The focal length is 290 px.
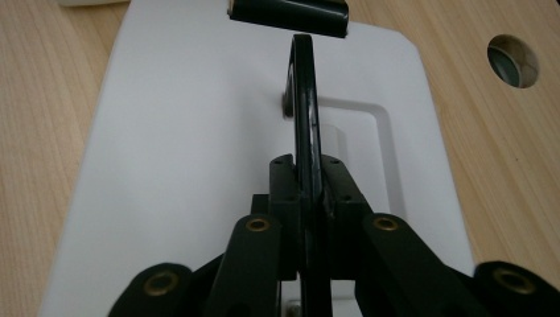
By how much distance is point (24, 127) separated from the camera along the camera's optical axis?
0.507 feet

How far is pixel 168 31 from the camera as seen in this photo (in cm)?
18.2

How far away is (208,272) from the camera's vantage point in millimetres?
65

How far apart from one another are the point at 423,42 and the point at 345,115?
96 mm

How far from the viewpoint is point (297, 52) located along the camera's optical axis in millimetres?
116

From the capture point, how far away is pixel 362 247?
0.072 metres

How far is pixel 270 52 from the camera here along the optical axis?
0.193 metres

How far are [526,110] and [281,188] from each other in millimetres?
245

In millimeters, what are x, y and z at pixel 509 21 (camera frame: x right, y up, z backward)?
(198, 118, -246)

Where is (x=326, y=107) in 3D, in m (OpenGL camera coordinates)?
(0.032, 0.034, -0.193)

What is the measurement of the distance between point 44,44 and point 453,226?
0.908ft

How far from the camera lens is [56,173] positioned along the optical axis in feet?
0.499

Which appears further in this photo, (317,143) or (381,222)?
(317,143)

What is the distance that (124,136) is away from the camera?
0.161 metres

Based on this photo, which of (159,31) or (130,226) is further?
(159,31)

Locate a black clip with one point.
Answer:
(287, 16)

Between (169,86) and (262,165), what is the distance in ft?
0.244

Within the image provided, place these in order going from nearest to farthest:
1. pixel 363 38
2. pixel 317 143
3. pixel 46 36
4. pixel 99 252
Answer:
pixel 317 143, pixel 99 252, pixel 46 36, pixel 363 38
